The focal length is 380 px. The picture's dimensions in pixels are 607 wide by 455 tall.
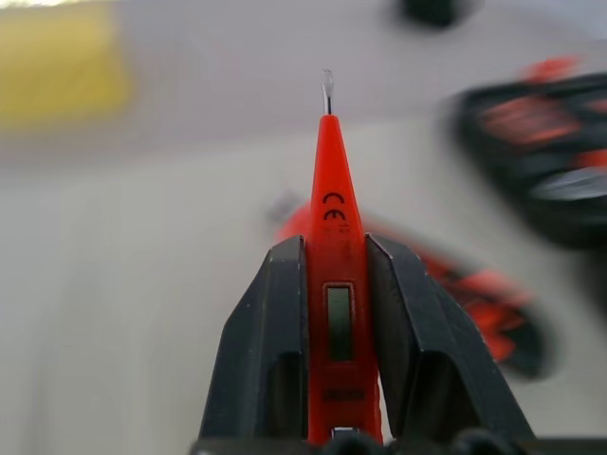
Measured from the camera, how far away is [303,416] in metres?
0.063

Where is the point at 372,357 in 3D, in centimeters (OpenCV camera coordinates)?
(1.5, 2.7, 7.8)

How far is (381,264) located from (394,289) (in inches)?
0.40

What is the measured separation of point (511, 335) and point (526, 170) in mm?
114

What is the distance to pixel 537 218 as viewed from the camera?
200 mm

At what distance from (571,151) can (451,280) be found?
143 mm

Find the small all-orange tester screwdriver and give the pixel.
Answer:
(332, 275)

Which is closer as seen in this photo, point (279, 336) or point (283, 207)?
point (279, 336)

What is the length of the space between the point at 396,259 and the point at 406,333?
1.9 centimetres

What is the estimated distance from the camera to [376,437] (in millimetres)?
75

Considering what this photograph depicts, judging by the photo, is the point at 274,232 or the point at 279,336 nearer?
the point at 279,336

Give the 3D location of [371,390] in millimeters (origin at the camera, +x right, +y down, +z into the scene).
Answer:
(14, 33, 77)

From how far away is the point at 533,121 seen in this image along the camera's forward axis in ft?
0.828

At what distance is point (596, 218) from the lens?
195 millimetres

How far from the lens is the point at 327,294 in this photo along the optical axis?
82mm

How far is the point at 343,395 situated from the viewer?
3.00 inches

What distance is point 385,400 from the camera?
7.3 centimetres

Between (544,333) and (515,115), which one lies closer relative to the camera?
(544,333)
